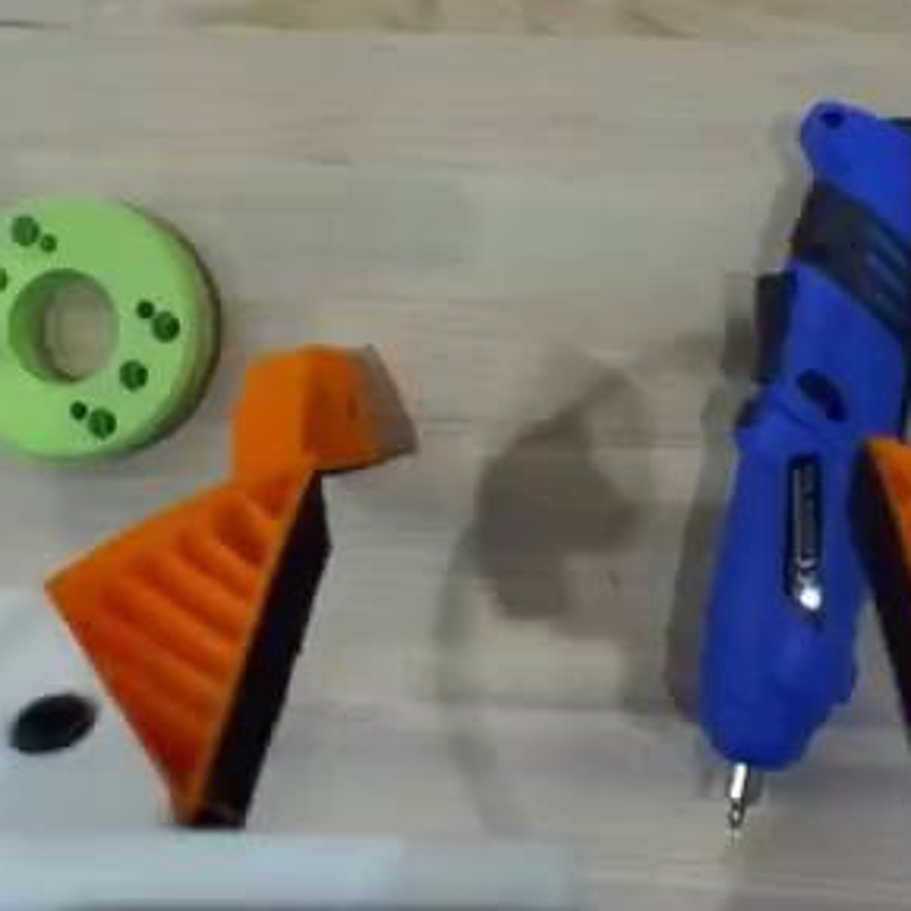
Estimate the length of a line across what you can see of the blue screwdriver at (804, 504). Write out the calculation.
True span ≈ 22.1 cm
Edges: (740, 828), (881, 121)
Span in pixels = sqrt((881 - 740)^2 + (828 - 121)^2) = 721 px
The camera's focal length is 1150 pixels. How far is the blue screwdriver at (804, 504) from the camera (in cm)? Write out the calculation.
Distance = focal length * true span / span in pixels = 1150 * 22.1 / 721 = 35.2 cm
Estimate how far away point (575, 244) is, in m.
0.386
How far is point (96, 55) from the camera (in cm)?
39.9
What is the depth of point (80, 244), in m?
0.378
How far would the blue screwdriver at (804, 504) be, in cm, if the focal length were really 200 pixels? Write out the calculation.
Distance = focal length * true span / span in pixels = 200 * 22.1 / 721 = 6.1 cm
